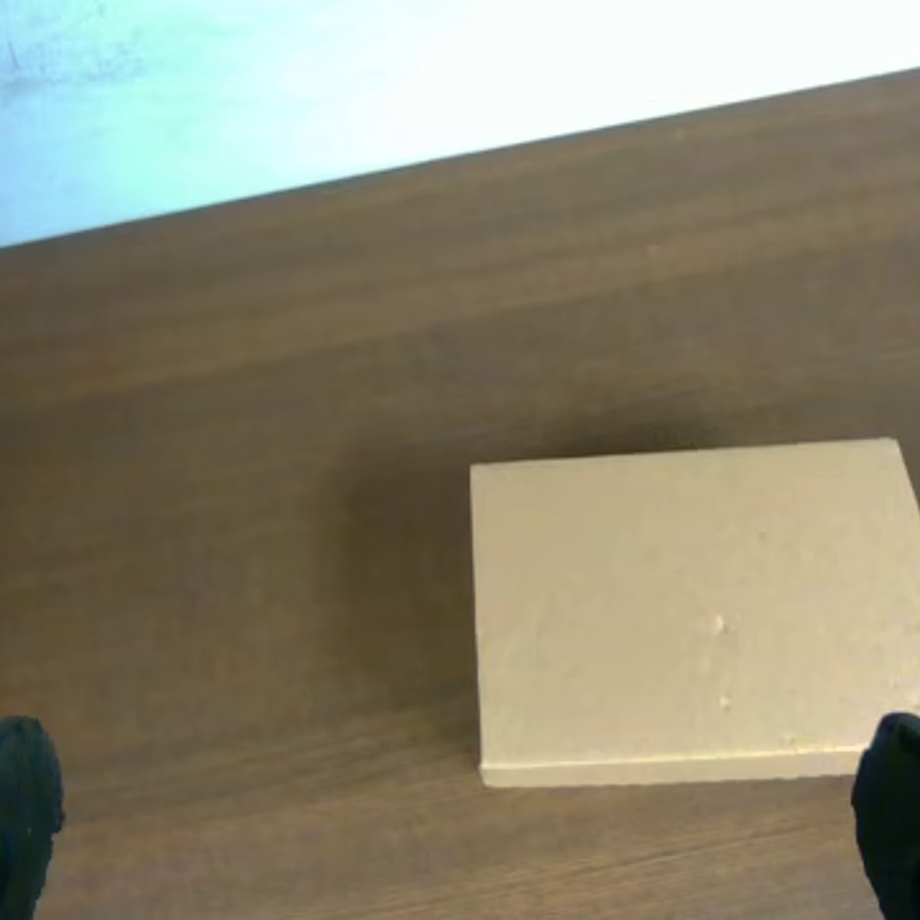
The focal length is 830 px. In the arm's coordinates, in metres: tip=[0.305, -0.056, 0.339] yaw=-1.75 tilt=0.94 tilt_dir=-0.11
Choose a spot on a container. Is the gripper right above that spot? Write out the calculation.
Container: pixel (714, 614)
Spot straight below the gripper: (527, 861)
Gap right in the image ≈ 0.082 m
Gap up in the image ≈ 0.091 m
Image right, in the arm's axes = (cos(yaw), sin(yaw)) = (cos(-1.75), sin(-1.75)) = (-0.178, -0.984)
Image up, in the arm's axes = (-sin(yaw), cos(yaw)) = (0.984, -0.178)
Move = gap right * image right + gap up * image up = 0.082 * (-0.178, -0.984) + 0.091 * (0.984, -0.178) = (0.075, -0.097) m
New position = tip + move = (0.305, -0.056) + (0.075, -0.097) = (0.380, -0.153) m
Distance to move = sqrt(0.075^2 + (-0.097)^2) = 0.123 m
Lined up (within 0.02 m)? 0.123 >= 0.02, so no
